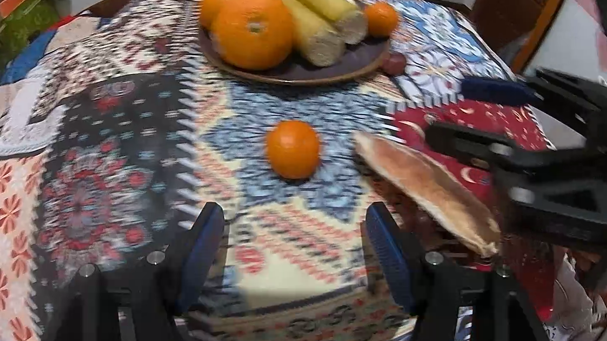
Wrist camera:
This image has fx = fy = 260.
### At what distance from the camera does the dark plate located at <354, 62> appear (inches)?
8.4 inches.

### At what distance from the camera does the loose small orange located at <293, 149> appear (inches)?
5.5 inches.

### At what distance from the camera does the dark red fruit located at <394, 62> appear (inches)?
8.2 inches.

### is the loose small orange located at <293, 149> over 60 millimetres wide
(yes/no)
No.

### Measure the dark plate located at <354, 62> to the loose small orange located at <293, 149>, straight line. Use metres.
0.118 metres.

